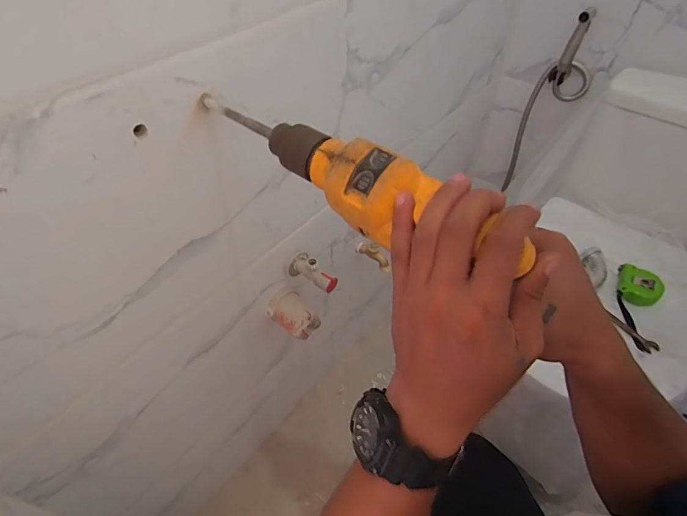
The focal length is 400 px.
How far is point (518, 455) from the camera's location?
0.79m

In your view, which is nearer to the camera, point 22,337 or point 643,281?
point 22,337

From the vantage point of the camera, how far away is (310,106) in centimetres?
52.1

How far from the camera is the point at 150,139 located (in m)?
0.38

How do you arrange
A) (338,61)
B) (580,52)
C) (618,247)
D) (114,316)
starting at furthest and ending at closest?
(580,52), (618,247), (338,61), (114,316)

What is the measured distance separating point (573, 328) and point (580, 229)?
62.6 cm

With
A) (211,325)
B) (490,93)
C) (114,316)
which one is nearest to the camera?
(114,316)

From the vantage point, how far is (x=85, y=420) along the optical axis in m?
0.49

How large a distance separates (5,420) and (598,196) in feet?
3.27

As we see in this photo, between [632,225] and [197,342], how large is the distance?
2.712 feet

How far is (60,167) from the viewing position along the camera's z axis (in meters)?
0.33

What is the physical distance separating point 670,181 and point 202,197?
0.82m

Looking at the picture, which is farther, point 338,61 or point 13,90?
point 338,61

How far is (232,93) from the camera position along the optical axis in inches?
16.50

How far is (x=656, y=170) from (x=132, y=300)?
89.9cm

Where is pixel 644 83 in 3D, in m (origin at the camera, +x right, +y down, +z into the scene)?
(0.537, -0.311, 0.720)

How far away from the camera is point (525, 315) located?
0.25 meters

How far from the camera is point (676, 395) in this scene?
60.6cm

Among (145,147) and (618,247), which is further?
(618,247)

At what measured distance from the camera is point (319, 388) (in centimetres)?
102.5

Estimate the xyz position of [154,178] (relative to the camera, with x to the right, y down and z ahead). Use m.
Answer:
(-0.186, -0.079, 0.397)

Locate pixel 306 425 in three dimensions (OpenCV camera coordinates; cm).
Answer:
(-8.7, 39.3, 94.5)

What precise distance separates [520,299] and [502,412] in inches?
22.65
